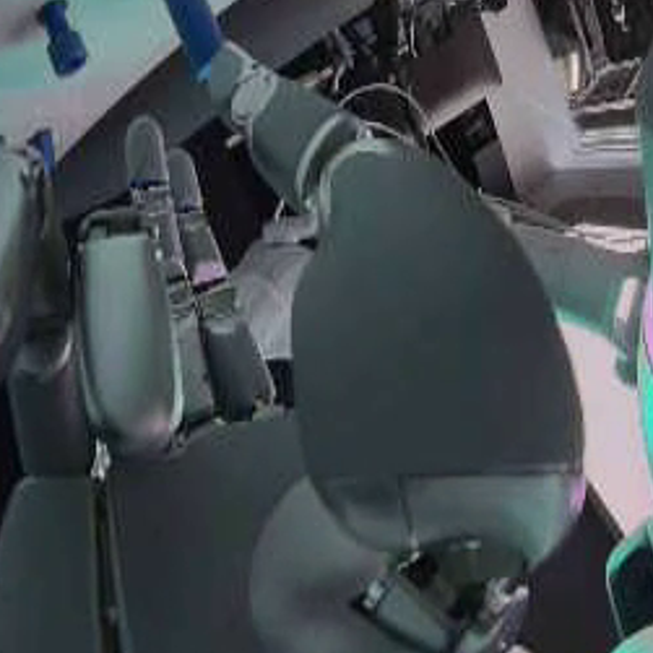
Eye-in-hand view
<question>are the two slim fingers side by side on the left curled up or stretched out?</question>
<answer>stretched out</answer>
<question>Give me the depth of the blue peg at pixel (183, 9).</question>
<answer>3.8 inches</answer>
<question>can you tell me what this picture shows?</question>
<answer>a close view of a dark grey robot hand with jointed fingers, with some blue pieces on a pale surface at the top left and a cluttered background at the top right.</answer>
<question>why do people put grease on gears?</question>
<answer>it cuts down friction and wear so the gears run smoothly and last longer.</answer>
<question>Which is closer: the point at (123, 6), the point at (427, 50)?</question>
<answer>the point at (123, 6)</answer>
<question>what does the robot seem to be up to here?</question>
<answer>handling something blue, by the look of it</answer>
<question>How much distance separates the camera from the point at (251, 24)?</question>
<answer>9.8 inches</answer>
<question>Say whether the point at (71, 126) is located less than 4 inches from the camera that shot this.</question>
<answer>no</answer>
